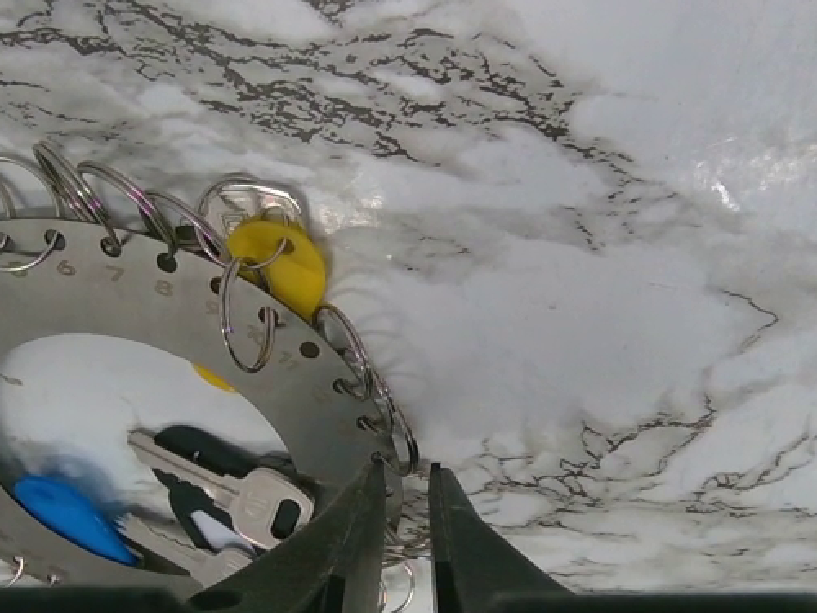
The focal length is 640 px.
> Would the silver key at x=254, y=499 be cut away before the middle if you cropped the photo bit by bit from its left side? Format: JSON
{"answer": "yes"}
> From the camera's view, is it false that the silver key at x=254, y=499 is to the right of the gripper? Format: JSON
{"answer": "yes"}
